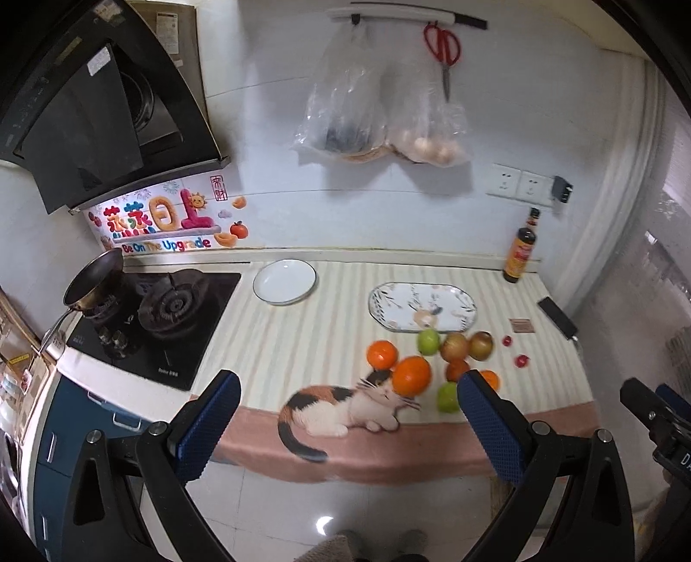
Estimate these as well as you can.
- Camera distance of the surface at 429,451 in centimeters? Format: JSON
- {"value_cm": 41.0}
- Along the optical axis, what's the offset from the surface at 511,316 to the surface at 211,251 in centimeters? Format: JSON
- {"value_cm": 18.0}
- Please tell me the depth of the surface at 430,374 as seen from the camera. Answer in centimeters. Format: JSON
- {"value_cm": 48.3}
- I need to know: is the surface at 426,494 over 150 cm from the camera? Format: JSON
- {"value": false}
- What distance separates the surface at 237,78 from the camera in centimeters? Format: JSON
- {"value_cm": 41.9}
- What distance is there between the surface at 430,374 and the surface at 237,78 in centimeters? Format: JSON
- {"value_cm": 77.6}
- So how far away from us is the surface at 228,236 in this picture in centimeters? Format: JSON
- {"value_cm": 76.7}
